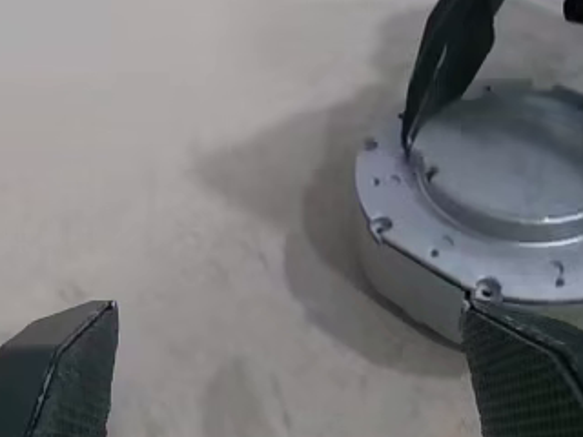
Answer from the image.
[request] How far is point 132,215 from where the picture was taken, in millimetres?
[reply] Approx. 250 millimetres.
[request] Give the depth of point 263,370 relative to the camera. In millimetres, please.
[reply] Approx. 203 millimetres.
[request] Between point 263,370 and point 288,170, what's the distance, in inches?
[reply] Approx. 3.3 inches.
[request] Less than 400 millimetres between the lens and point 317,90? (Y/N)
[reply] Y.
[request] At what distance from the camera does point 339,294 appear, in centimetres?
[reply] Approx. 22.1 centimetres.
